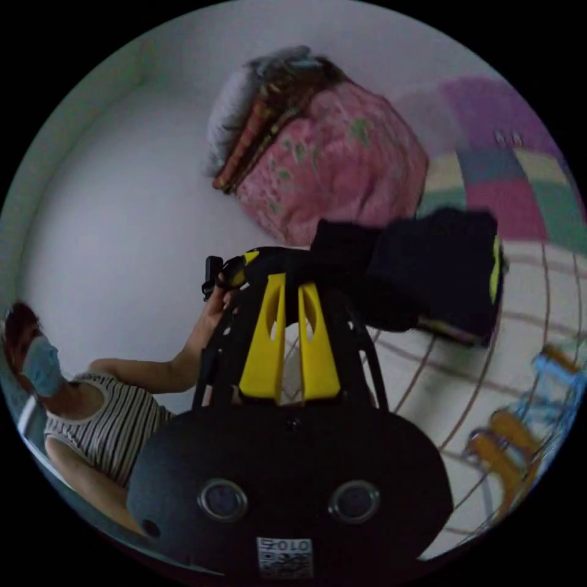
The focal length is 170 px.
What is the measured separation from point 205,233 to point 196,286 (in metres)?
0.59

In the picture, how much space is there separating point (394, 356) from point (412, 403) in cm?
24.0

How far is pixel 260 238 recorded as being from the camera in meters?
1.96

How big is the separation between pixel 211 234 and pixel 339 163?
1.47 m

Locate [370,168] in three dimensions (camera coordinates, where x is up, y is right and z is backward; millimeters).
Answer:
(749, 444, -742)

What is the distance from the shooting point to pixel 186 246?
1.53 metres

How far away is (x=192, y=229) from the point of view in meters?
1.55

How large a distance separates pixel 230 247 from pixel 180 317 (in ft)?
3.00

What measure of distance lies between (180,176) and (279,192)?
135.1 centimetres

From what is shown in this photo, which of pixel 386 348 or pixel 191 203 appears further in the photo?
pixel 191 203

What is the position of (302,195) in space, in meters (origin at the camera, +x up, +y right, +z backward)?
(0.755, 0.065, -1.112)

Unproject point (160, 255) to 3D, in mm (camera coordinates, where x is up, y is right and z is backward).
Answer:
(442, -1358, -1391)

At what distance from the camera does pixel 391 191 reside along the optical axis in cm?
79.3

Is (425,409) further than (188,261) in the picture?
No

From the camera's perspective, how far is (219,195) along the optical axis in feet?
5.46

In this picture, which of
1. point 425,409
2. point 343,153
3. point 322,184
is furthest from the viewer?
point 322,184

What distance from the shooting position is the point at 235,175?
1.31 meters

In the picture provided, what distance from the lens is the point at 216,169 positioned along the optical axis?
56.14 inches

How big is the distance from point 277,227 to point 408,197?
4.014 ft

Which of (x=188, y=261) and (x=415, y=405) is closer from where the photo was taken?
(x=415, y=405)

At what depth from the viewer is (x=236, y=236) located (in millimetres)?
1809

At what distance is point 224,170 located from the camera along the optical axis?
135.9 cm

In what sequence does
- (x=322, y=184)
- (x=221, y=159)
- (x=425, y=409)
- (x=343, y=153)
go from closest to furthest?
(x=425, y=409) → (x=343, y=153) → (x=322, y=184) → (x=221, y=159)
